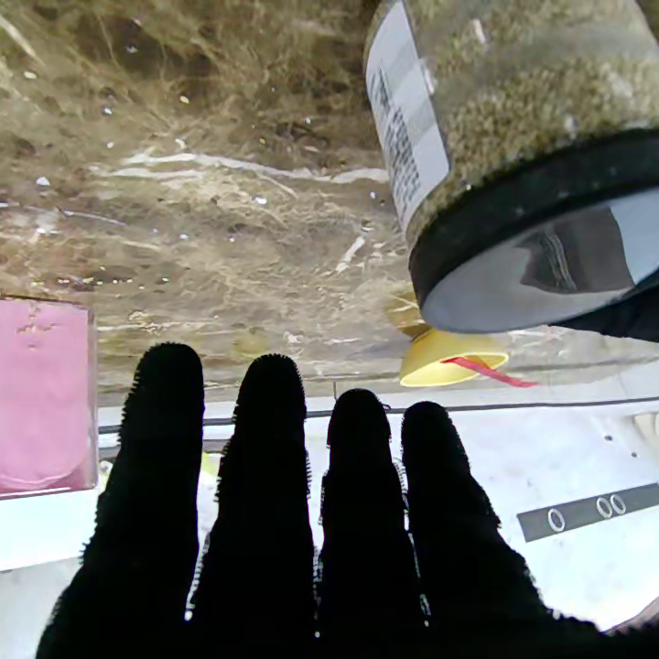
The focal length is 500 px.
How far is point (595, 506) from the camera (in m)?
0.69
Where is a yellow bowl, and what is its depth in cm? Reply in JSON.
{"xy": [438, 346], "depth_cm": 43.3}
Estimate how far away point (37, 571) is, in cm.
41.0
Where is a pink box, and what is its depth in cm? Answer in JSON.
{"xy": [31, 433], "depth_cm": 24.9}
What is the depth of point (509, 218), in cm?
10.9
